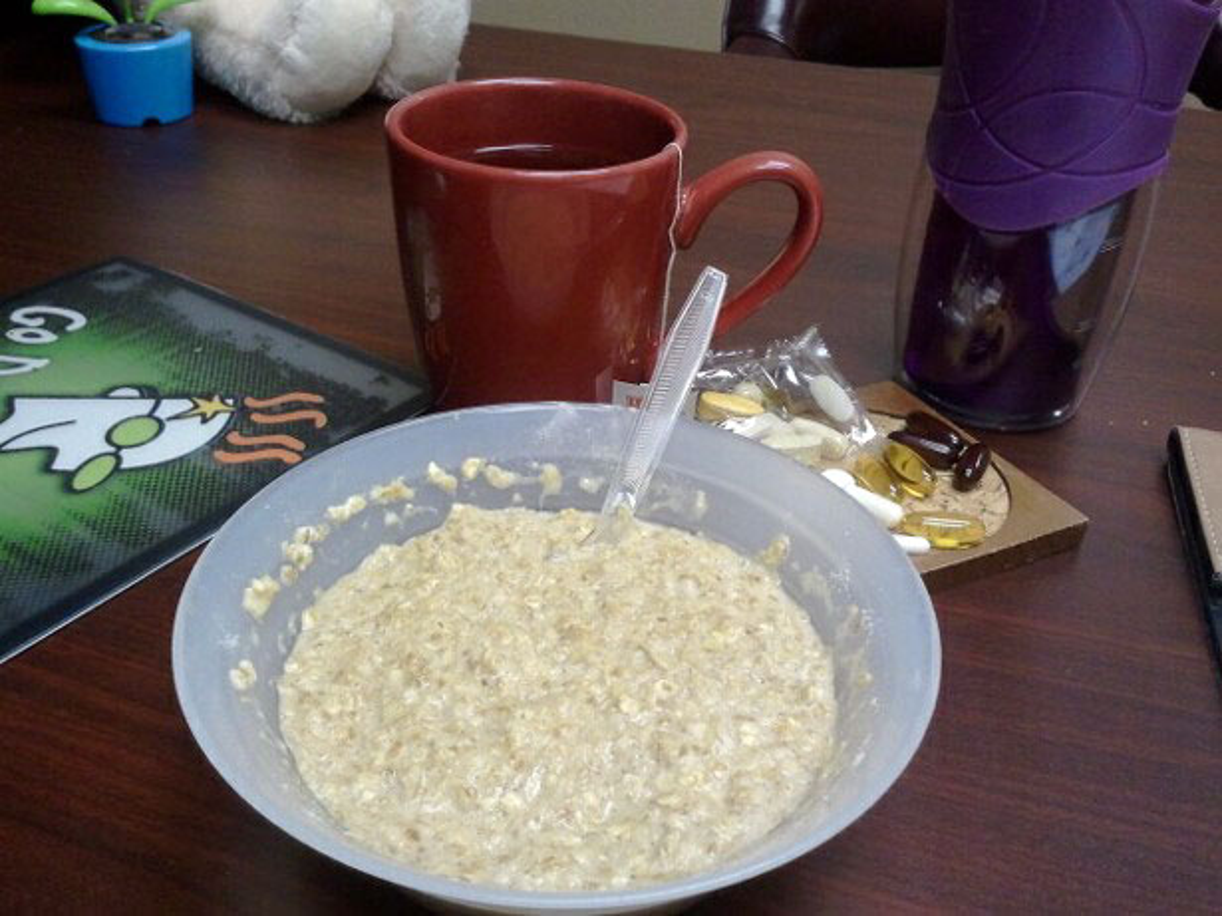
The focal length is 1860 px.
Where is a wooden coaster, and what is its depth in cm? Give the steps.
Location: (1016, 525)
Edge pixels: (859, 388), (1040, 557)
Size in pixels = sqrt((1040 - 859)**2 + (557 - 388)**2) = 248 px
True size ~ 7.5 cm
Depth = focal length * true size / size in pixels = 1860 * 7.5 / 248 = 56.2 cm
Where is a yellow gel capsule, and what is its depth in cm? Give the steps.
Location: (944, 529)
Edge pixels: (901, 523), (982, 535)
Size in pixels = sqrt((982 - 901)**2 + (535 - 523)**2) = 82 px
True size ~ 2.5 cm
Depth = focal length * true size / size in pixels = 1860 * 2.5 / 82 = 56.7 cm
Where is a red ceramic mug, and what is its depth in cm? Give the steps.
Location: (557, 235)
Edge pixels: (402, 251), (819, 207)
Size in pixels = sqrt((819 - 402)**2 + (251 - 207)**2) = 419 px
True size ~ 13.1 cm
Depth = focal length * true size / size in pixels = 1860 * 13.1 / 419 = 58.2 cm
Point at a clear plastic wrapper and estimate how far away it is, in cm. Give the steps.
Location: (785, 400)
Edge pixels: (700, 370), (877, 432)
Size in pixels = sqrt((877 - 700)**2 + (432 - 370)**2) = 188 px
True size ~ 6.2 cm
Depth = focal length * true size / size in pixels = 1860 * 6.2 / 188 = 61.3 cm
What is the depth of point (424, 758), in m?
0.464
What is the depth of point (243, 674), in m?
0.473
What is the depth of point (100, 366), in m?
0.630
